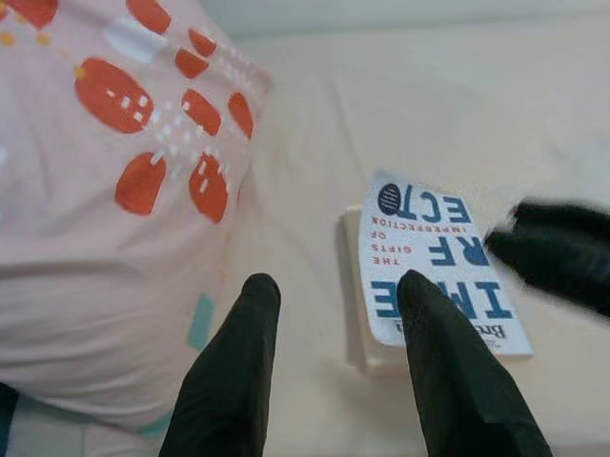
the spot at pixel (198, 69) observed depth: 434 mm.
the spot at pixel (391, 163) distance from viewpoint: 509 mm.
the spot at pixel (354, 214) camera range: 445 mm.
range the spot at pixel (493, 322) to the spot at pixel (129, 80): 380 mm.
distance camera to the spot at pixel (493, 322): 330 mm.
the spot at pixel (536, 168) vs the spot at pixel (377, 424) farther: The spot at pixel (536, 168).
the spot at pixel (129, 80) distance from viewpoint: 335 mm.
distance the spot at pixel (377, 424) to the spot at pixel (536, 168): 357 mm.
